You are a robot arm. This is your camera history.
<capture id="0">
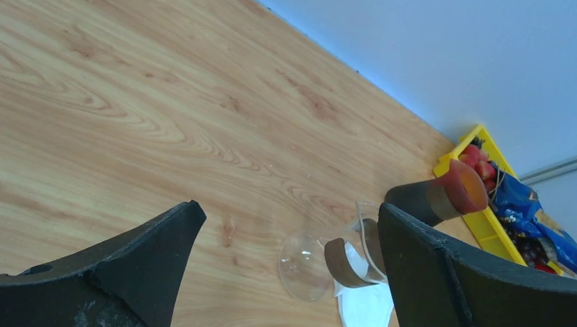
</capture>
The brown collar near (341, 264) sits 12.1 inches from the camera.
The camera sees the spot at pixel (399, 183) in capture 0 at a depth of 23.3 inches.
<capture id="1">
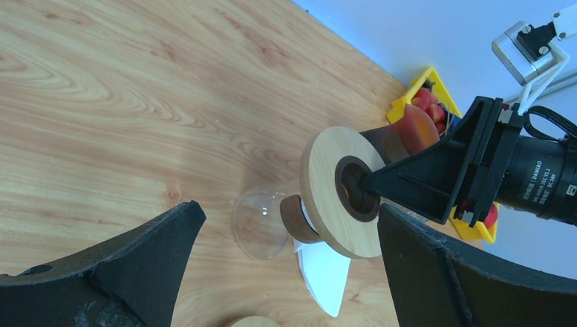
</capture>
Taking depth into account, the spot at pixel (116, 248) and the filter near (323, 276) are 14.1 inches apart.
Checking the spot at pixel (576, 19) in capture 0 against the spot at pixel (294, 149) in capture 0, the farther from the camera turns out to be the spot at pixel (576, 19) in capture 0.
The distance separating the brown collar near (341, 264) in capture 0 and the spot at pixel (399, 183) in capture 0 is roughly 12.9 inches.
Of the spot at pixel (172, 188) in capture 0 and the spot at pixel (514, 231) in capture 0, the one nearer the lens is the spot at pixel (172, 188) in capture 0.
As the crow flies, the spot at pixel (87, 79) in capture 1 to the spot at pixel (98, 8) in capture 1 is 3.5 inches.
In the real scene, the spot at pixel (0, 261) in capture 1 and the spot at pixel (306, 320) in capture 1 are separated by 11.7 inches, point to point.
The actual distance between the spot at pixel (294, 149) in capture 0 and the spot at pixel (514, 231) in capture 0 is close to 19.8 inches.
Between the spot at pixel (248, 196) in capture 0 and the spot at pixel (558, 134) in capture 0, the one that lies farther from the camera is the spot at pixel (558, 134) in capture 0.
